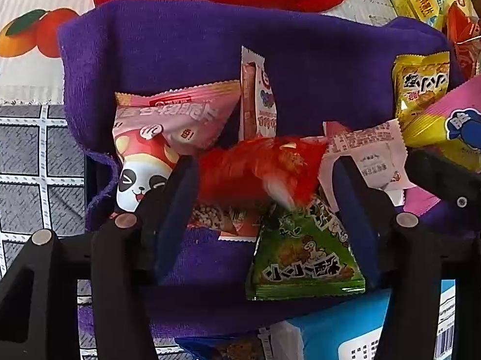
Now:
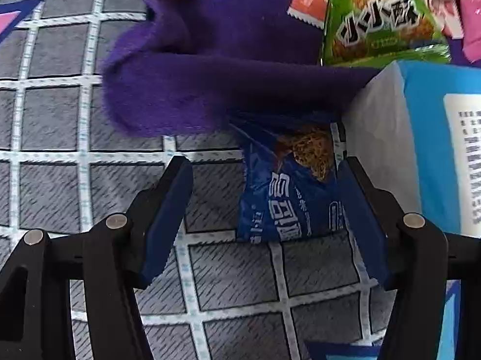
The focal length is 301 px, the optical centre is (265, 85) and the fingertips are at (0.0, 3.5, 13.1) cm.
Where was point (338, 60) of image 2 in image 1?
[264, 285]
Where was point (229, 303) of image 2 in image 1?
out of view
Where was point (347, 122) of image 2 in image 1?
[272, 329]
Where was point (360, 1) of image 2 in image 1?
[285, 260]
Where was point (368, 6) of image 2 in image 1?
[292, 265]
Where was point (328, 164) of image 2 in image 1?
[257, 354]
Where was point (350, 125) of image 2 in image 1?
[273, 329]
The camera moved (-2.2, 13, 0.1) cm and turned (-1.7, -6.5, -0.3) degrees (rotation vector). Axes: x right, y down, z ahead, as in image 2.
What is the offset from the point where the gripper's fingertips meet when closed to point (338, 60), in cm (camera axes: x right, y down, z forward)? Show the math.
Same point in image 1: (264, 285)
Lens distortion: too large to triangulate
Estimated depth ≈ 15.4 cm
Right of the camera = (x - centre x) · depth / focal length = (338 - 265) · 15.4 / 301 = 3.7 cm
Down from the camera = (y - centre y) · depth / focal length = (60 - 85) · 15.4 / 301 = -1.3 cm
From the fingertips = (right, down, depth) - fingertips = (3.7, -1.3, 15.4) - (0.0, 3.5, 13.1) = (3.7, -4.8, 2.3) cm
Between the fingers? no
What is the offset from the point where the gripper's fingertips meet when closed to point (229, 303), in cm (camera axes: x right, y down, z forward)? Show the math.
Same point in image 1: out of view, so can't triangulate
Estimated depth ≈ 10.8 cm
Right of the camera ≈ -1.6 cm
Down from the camera ≈ 9.7 cm
From the fingertips = (right, down, depth) - fingertips = (-1.6, 9.7, 10.8) - (0.0, 3.5, 13.1) = (-1.6, 6.2, -2.3) cm
Between the fingers? no
